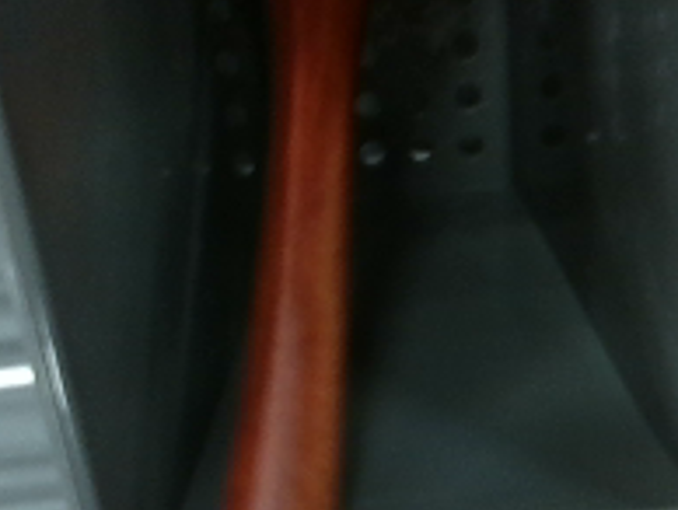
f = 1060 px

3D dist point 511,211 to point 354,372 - 0.05 m
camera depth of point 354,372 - 0.12 m
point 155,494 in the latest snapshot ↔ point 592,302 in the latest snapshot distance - 0.06 m
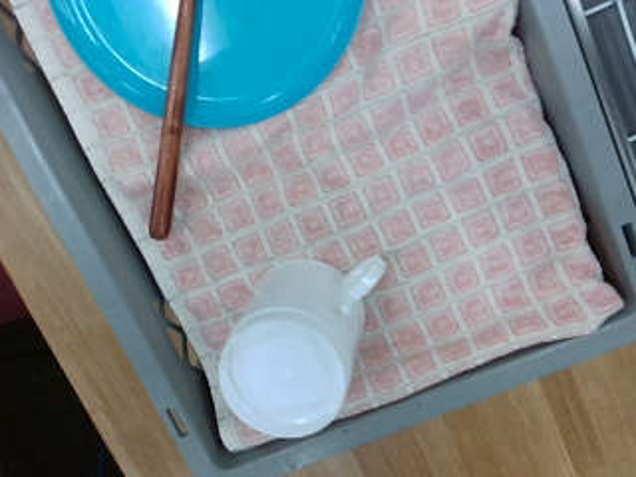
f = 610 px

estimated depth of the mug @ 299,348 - 0.30 m
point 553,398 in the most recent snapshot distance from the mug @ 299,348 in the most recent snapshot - 0.28 m
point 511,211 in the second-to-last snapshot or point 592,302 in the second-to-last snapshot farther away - Point 511,211 in the second-to-last snapshot
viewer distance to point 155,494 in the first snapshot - 0.09 m
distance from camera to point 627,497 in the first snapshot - 0.09 m
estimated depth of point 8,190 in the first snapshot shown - 0.07 m
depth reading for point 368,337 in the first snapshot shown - 0.13 m
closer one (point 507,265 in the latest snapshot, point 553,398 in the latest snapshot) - Point 507,265 in the latest snapshot
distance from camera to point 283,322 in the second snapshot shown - 0.30 m
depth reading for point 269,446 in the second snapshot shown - 0.38 m
